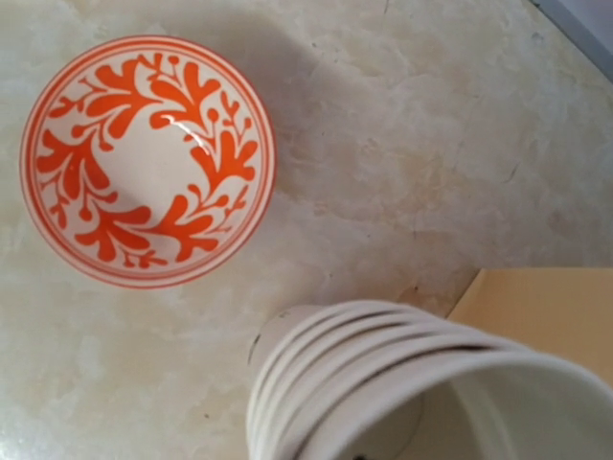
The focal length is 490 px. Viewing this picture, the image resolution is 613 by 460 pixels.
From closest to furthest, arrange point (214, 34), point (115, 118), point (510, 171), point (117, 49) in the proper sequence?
point (117, 49), point (115, 118), point (214, 34), point (510, 171)

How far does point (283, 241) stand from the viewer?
0.279 m

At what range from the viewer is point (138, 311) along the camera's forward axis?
260 mm

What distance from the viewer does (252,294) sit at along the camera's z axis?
0.274 m

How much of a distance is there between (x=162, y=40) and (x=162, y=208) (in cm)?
8.6

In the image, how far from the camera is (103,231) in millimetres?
230

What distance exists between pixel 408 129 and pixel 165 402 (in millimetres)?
218

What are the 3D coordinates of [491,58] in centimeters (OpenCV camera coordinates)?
(13.2, -11.9, 31.6)

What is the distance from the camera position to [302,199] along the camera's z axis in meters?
0.283

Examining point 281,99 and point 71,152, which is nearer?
point 71,152

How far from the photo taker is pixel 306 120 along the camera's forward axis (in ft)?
0.937

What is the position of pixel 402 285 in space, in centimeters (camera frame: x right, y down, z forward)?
(6.1, 3.3, 29.4)

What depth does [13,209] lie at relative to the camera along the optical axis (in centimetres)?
24.8

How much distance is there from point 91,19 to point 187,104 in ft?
0.288

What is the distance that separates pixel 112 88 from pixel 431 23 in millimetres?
209

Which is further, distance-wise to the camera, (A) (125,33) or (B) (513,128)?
(B) (513,128)

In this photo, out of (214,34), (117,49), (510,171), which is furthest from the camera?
(510,171)

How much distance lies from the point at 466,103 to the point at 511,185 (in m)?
0.063

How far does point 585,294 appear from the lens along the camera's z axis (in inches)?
7.79

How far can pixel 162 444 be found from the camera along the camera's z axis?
0.259 meters

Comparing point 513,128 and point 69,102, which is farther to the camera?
point 513,128

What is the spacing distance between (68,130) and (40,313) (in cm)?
10.3

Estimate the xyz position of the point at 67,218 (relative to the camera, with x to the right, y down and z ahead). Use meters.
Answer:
(-0.109, -0.006, 0.215)
